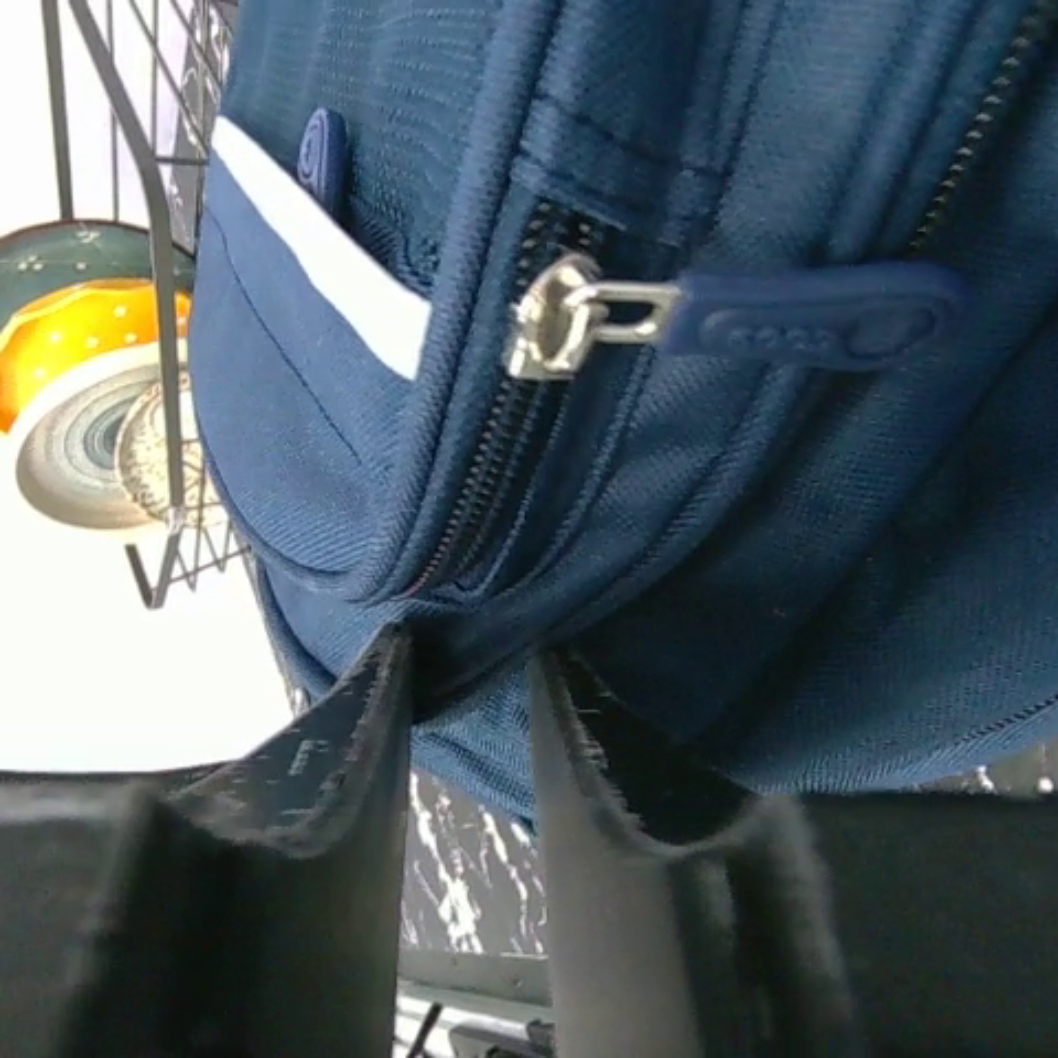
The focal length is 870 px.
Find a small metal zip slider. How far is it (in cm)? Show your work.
Pixel: (567, 307)
Edges: (516, 305), (629, 343)
Size in the image = sqrt((629 - 516)**2 + (343 - 305)**2) = 119 px
Actual size ~ 1.3 cm
Depth = focal length * actual size / size in the image = 870 * 1.3 / 119 = 9.5 cm
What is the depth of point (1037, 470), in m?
0.107
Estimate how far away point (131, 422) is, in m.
0.601
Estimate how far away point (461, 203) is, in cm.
8.9
